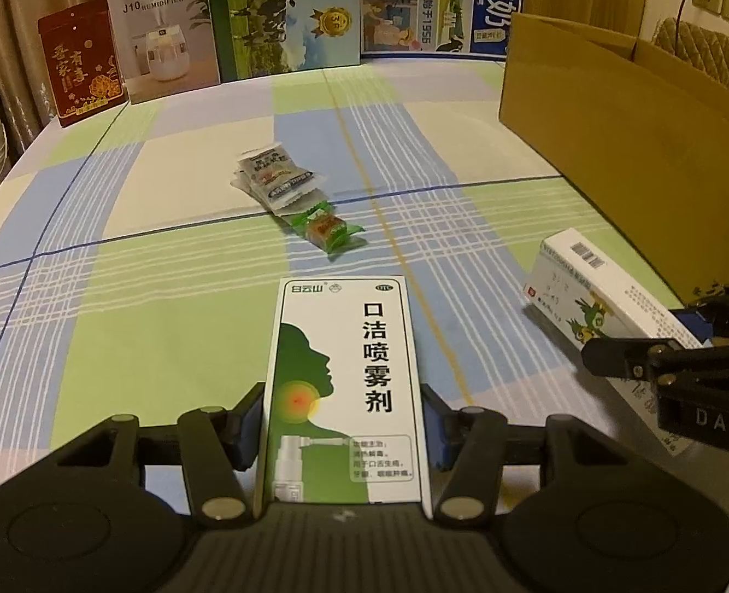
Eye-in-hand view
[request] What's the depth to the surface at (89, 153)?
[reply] About 372mm.
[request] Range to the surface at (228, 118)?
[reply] About 408mm.
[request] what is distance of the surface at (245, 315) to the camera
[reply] About 227mm.
